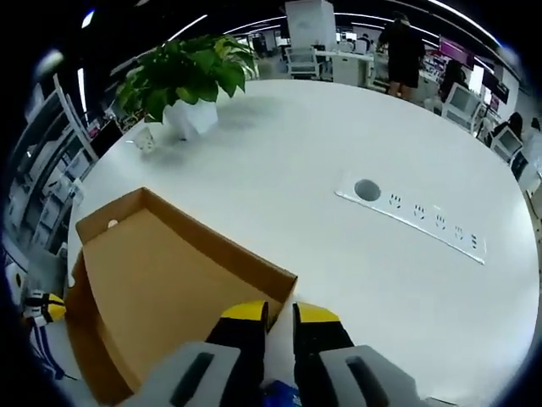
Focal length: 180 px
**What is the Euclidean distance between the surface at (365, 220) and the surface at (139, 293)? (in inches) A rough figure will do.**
About 12 in.

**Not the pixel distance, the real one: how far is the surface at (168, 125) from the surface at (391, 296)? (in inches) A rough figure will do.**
About 35 in.

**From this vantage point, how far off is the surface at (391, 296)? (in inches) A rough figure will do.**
About 6 in.

